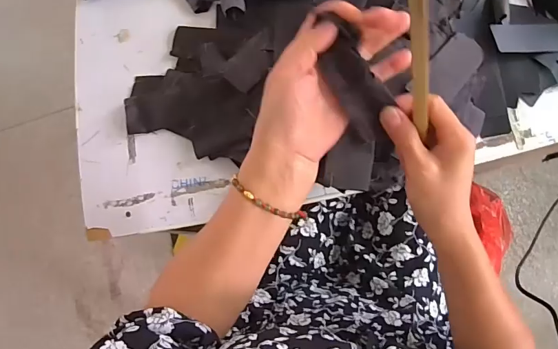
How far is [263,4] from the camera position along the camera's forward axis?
560 mm

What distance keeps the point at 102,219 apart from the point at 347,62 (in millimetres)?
408

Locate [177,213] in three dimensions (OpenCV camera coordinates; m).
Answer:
(-0.136, 0.053, 0.557)

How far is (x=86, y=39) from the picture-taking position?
0.617 metres

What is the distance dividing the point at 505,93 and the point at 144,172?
0.521 m

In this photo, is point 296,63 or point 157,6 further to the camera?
point 157,6

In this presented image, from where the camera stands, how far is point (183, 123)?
21.91 inches

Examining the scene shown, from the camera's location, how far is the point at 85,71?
0.610 meters

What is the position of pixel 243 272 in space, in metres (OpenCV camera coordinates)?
(-0.031, 0.087, 0.372)

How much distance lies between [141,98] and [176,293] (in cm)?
30.5

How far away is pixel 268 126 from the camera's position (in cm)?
33.9

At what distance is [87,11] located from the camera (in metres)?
0.630

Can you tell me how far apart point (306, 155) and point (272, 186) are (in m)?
0.039

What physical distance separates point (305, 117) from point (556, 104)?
0.447 m

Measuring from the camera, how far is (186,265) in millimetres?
369

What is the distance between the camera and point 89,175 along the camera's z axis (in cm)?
57.5

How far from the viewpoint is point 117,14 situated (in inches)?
24.36

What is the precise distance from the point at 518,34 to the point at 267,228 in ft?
1.530

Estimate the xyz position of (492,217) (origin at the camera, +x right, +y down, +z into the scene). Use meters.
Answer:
(0.624, 0.136, 1.133)
